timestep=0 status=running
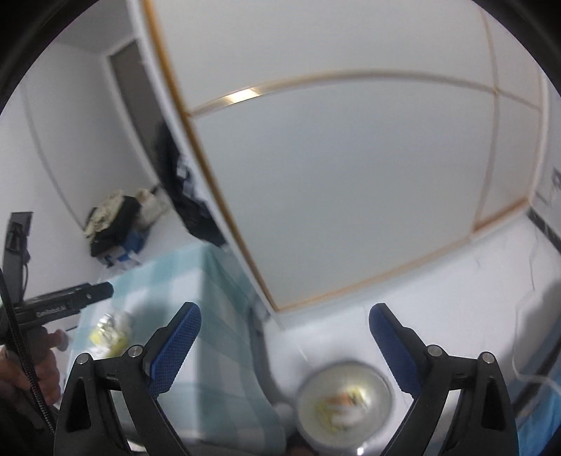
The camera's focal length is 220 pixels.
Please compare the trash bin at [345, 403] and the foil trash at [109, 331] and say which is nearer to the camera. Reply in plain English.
I'd say the foil trash.

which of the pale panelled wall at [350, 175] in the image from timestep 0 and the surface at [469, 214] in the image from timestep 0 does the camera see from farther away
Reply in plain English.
It would be the surface at [469, 214] in the image from timestep 0.

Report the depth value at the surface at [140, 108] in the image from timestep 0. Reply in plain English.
170.5 cm from the camera.

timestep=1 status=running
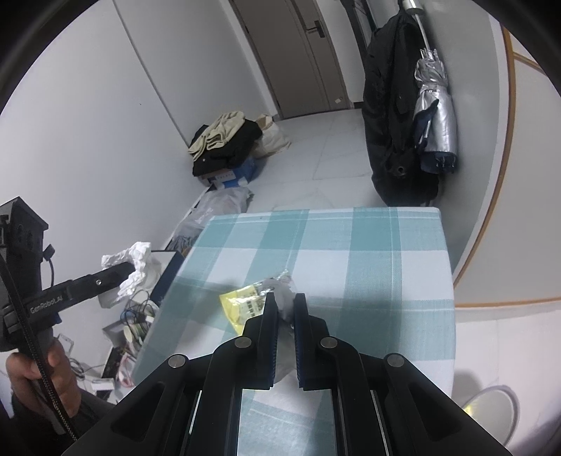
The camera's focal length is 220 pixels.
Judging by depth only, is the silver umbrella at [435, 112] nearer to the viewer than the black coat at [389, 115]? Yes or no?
yes

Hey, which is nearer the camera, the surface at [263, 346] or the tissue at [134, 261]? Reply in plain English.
That would be the surface at [263, 346].

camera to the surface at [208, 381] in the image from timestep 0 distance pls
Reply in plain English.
I'd estimate 25.5 cm.

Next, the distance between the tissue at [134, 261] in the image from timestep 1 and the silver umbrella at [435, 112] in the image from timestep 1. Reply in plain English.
roughly 43.1 cm

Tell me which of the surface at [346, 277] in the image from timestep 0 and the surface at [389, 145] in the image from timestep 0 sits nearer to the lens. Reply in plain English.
Pretty sure it's the surface at [389, 145] in the image from timestep 0.

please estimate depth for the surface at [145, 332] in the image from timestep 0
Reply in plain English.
31.5 cm.

